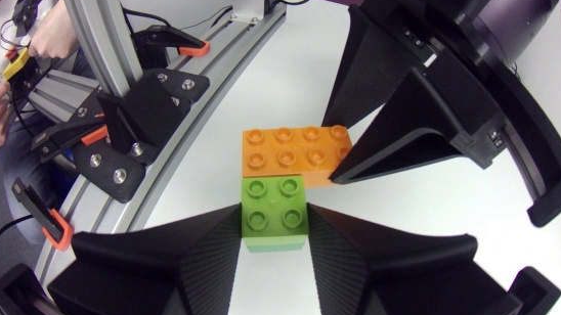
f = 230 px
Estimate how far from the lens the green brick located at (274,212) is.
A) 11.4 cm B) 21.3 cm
A
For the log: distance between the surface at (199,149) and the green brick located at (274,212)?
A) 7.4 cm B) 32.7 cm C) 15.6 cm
C
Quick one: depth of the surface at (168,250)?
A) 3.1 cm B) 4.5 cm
B
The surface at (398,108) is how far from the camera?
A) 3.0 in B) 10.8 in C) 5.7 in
A
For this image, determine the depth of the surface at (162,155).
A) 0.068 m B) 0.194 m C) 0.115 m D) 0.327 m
B
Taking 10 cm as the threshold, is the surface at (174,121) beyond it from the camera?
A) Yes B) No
A
